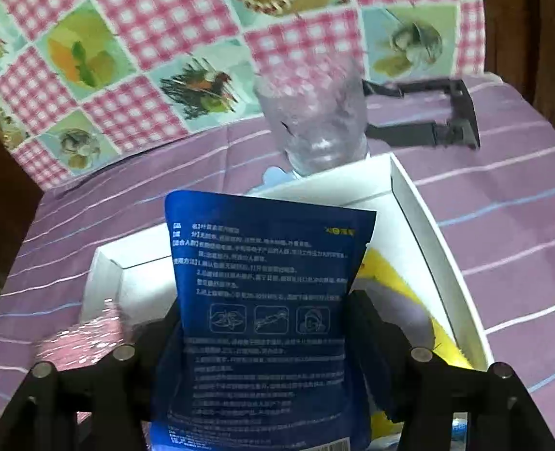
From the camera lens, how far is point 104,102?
0.33 meters

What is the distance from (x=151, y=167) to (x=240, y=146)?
0.457 feet

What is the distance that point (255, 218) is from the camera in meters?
0.12

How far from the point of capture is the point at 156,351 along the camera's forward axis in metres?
0.08

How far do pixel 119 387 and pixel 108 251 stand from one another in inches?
8.66

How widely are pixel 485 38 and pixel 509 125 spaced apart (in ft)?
0.47

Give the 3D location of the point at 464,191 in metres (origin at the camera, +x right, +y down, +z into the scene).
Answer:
(0.150, -0.026, 0.203)

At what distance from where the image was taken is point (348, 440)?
0.332 feet

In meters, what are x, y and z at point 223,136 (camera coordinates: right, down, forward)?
(-0.069, -0.114, 0.364)

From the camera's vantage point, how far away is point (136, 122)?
0.37 m

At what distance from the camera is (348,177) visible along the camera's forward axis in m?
0.21

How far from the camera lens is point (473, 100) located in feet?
0.86

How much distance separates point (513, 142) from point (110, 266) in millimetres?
409

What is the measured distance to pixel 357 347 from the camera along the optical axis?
3.93 inches

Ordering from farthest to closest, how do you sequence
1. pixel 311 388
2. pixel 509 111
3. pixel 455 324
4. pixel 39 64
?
1. pixel 39 64
2. pixel 509 111
3. pixel 455 324
4. pixel 311 388

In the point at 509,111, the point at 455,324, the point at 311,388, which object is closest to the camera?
the point at 311,388

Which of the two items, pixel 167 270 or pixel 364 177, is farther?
pixel 167 270

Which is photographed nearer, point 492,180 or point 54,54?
point 492,180

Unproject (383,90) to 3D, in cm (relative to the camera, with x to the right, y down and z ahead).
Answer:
(12.6, -15.8, 30.9)

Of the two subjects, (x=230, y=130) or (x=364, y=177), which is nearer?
(x=364, y=177)

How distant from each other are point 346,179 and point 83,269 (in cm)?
31.5

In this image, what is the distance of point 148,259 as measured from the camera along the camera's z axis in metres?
0.26

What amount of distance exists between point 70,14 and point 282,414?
40.3 centimetres
